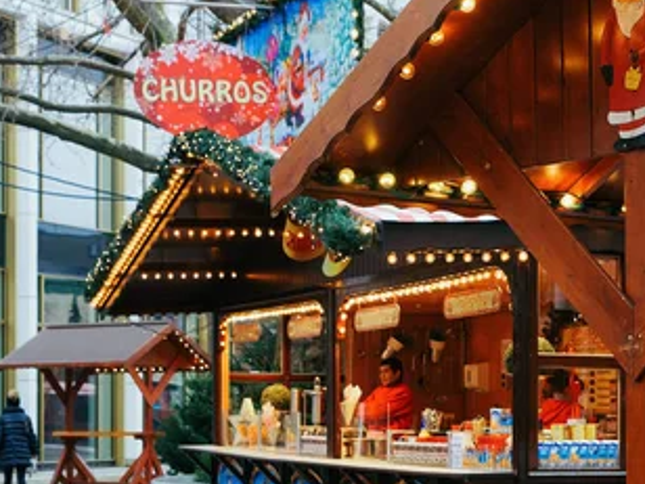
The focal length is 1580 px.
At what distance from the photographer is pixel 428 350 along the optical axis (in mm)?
12410

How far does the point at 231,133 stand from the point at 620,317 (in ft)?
22.3

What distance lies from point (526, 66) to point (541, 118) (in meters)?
0.26

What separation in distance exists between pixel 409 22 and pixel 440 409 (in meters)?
6.33

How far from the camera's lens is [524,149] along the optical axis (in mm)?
6818

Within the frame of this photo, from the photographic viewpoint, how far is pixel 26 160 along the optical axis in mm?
32465

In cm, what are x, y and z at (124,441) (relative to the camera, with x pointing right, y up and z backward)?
(-436, -439, -3525)

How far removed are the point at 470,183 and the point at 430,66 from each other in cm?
93

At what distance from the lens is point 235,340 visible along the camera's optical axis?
1629 cm

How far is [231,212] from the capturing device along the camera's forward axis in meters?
13.9

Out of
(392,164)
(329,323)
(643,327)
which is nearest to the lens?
(643,327)

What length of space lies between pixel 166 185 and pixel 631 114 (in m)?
7.34

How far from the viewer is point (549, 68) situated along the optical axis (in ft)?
22.1

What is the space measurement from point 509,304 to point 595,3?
4.36 m

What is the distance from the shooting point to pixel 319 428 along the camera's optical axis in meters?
13.4

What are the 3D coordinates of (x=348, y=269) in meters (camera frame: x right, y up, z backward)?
(0.21, -0.22, -12.75)

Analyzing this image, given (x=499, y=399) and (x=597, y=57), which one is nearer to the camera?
(x=597, y=57)

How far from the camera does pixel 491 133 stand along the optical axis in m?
6.87

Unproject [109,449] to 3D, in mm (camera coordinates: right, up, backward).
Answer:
(-4659, -4556, -35111)

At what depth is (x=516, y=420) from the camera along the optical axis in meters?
10.4

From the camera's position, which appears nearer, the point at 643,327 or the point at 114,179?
the point at 643,327

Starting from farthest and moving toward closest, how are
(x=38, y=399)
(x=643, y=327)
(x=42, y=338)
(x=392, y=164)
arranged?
(x=38, y=399) → (x=42, y=338) → (x=392, y=164) → (x=643, y=327)

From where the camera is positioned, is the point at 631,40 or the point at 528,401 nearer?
the point at 631,40
